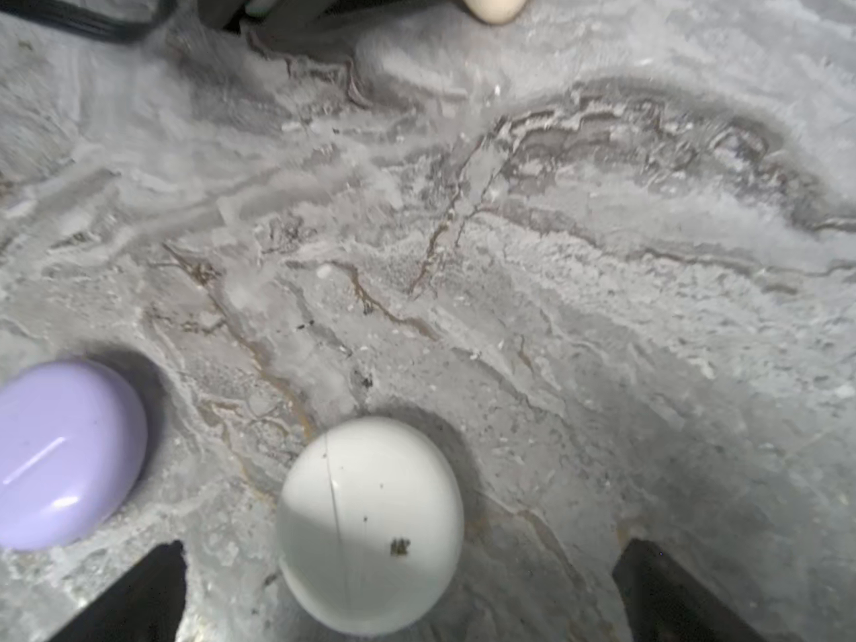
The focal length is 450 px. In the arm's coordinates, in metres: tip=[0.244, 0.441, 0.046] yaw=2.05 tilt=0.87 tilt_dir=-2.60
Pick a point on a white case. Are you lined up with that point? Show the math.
White case: at (368, 522)
Where the gripper would land if lowered vertically: (403, 562)
Offset right in the picture ≈ -0.008 m
Offset up in the picture ≈ 0.008 m
Picture right, in the arm's axes = (cos(yaw), sin(yaw)) = (cos(2.05), sin(2.05)) = (-0.461, 0.887)
Picture up, in the arm's axes = (-sin(yaw), cos(yaw)) = (-0.887, -0.461)
Move = offset right * picture right + offset up * picture up = -0.008 * (-0.461, 0.887) + 0.008 * (-0.887, -0.461) = (-0.003, -0.011) m
Target = tip + move = (0.244, 0.441) + (-0.003, -0.011) = (0.241, 0.430) m
Distance to move = sqrt((-0.003)^2 + (-0.011)^2) = 0.011 m
Lined up (within 0.02 m)? 0.011 < 0.02, so yes
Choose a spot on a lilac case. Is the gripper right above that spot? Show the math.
Lilac case: at (51, 456)
Where the gripper would land if lowered vertically: (403, 562)
Offset right in the picture ≈ -0.095 m
Offset up in the picture ≈ 0.023 m
Picture right, in the arm's axes = (cos(yaw), sin(yaw)) = (cos(2.05), sin(2.05)) = (-0.461, 0.887)
Picture up, in the arm's axes = (-sin(yaw), cos(yaw)) = (-0.887, -0.461)
Move = offset right * picture right + offset up * picture up = -0.095 * (-0.461, 0.887) + 0.023 * (-0.887, -0.461) = (0.023, -0.095) m
Target = tip + move = (0.244, 0.441) + (0.023, -0.095) = (0.267, 0.346) m
Distance to move = sqrt(0.023^2 + (-0.095)^2) = 0.098 m
Lined up (within 0.02 m)? 0.098 >= 0.02, so no
